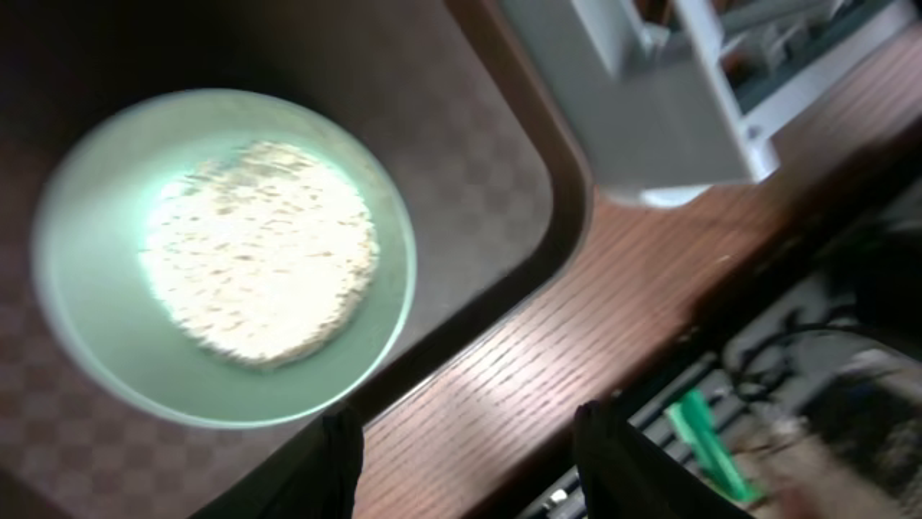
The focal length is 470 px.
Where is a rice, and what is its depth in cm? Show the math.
Pixel: (261, 251)
Edge pixels: (186, 329), (335, 171)
Size in the image = √((335 − 186)² + (329 − 171)²) = 217 px
Real size ≈ 9.2 cm
Distance = focal length × real size / size in the image = 470 × 9.2 / 217 = 19.9 cm
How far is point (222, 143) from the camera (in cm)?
18.7
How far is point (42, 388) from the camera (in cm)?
19.5
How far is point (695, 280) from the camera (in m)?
0.265
